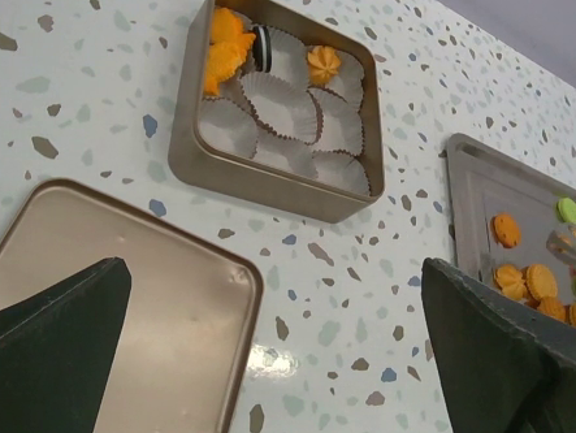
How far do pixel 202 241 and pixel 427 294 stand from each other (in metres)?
0.279

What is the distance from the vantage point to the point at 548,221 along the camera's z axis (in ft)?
2.265

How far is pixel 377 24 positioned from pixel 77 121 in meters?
0.422

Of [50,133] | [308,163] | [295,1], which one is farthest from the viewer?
[295,1]

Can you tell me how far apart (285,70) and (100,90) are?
0.593 feet

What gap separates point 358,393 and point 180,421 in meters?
0.156

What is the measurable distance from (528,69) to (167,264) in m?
0.728

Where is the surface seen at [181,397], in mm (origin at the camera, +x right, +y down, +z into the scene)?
(-73, 124, 358)

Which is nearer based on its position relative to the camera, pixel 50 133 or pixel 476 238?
pixel 50 133

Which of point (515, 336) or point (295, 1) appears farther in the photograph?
point (295, 1)

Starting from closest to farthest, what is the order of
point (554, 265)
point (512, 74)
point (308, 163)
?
point (308, 163) < point (554, 265) < point (512, 74)

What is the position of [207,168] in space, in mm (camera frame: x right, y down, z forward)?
(-62, -37, 392)

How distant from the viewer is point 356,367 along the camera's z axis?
44.2 centimetres

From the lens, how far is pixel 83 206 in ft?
1.207

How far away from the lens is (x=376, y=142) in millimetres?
481

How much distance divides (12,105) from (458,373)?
1.199ft

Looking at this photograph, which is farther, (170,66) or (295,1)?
(295,1)

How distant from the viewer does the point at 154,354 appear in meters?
0.358

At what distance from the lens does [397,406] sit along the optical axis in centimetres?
45.0

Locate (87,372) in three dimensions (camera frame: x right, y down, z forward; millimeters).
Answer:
(-47, 36, 122)

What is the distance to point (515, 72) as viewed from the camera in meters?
0.801

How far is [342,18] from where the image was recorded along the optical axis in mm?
612

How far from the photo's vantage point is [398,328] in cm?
48.2
